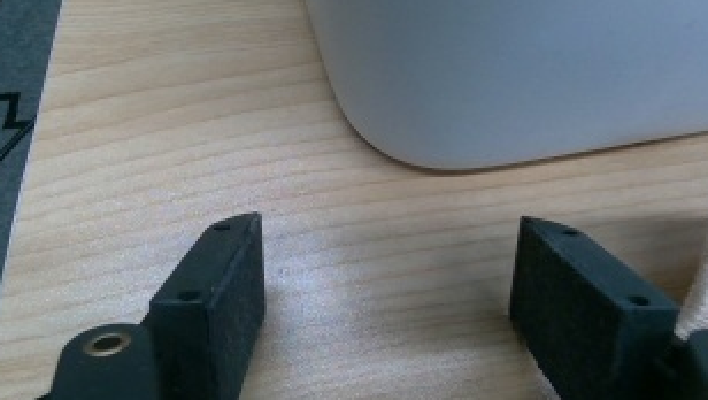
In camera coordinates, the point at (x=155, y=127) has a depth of 13.3 cm.
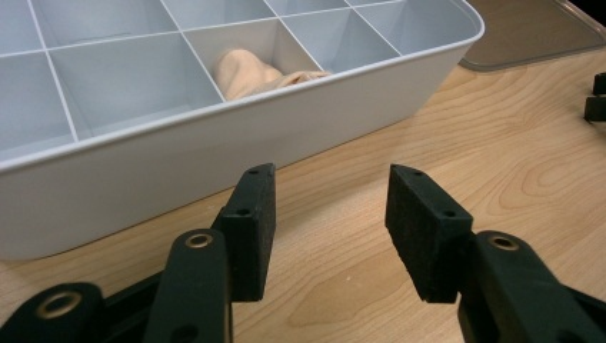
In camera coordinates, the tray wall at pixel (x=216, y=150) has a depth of 14.0 cm.
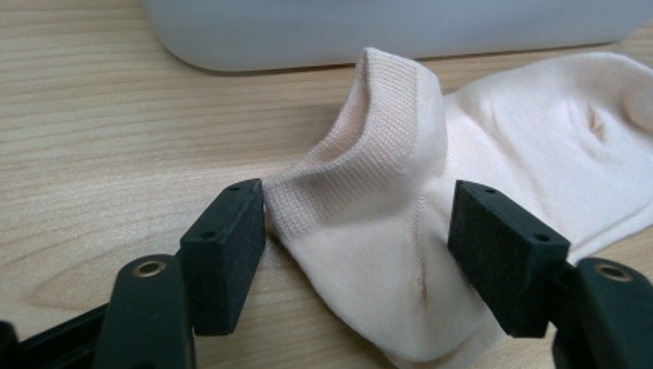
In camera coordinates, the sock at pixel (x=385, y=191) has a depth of 9.4 cm.
